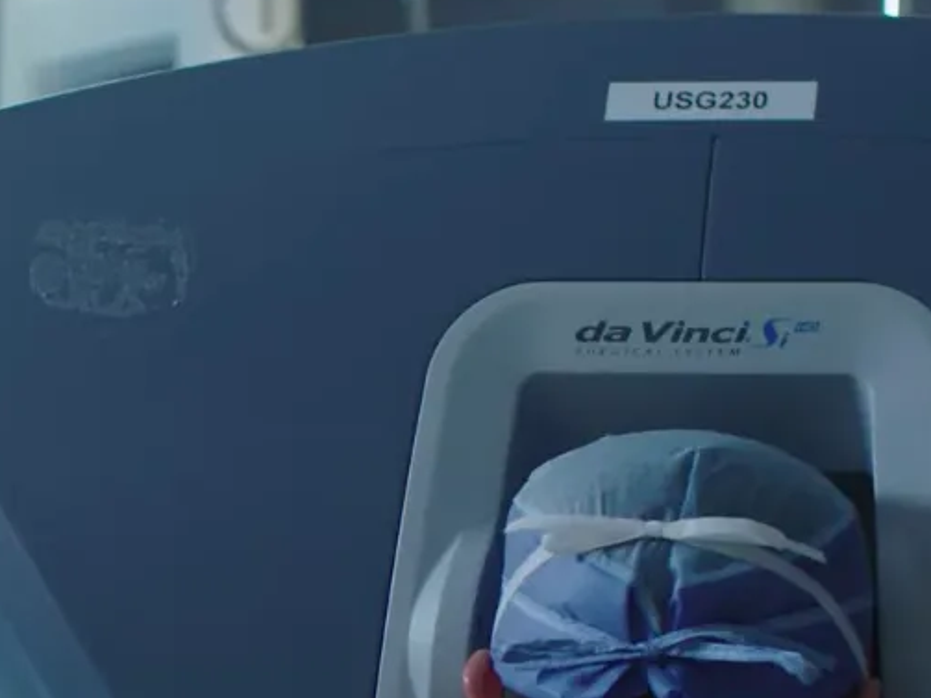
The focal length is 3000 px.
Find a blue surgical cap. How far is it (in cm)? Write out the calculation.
Pixel: (683, 580)
Edge pixels: (506, 576), (868, 584)
Span in pixels = √((868 − 506)² + (584 − 576)²) = 362 px
Real span ≈ 17.5 cm
Distance from the camera = focal length × real span / span in pixels = 3000 × 17.5 / 362 = 145.0 cm
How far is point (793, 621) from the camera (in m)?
1.446
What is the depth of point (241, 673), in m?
1.606
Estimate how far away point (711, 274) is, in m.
1.579
